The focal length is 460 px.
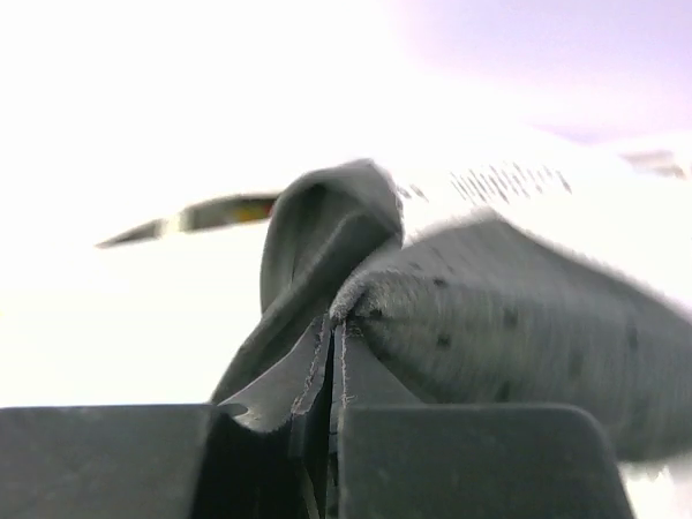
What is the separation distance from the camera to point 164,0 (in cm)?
31.8

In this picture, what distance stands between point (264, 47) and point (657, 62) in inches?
11.52

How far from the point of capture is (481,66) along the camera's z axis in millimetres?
351

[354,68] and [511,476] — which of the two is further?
[354,68]

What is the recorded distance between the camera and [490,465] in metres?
0.03

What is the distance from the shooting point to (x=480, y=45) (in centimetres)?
33.1

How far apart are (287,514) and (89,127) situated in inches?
20.18

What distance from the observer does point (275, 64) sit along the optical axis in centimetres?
37.1

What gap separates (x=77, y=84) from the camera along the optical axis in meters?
0.41

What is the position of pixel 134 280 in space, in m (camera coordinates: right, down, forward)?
(-0.292, 0.029, 0.630)

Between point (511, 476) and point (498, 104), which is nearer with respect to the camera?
point (511, 476)

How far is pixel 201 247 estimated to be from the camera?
0.60m

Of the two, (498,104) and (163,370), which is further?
(163,370)

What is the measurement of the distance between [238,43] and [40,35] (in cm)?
15.4

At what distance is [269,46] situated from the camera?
352 mm

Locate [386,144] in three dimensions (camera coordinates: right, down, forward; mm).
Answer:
(42, -119, 472)

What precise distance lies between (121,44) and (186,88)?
60mm
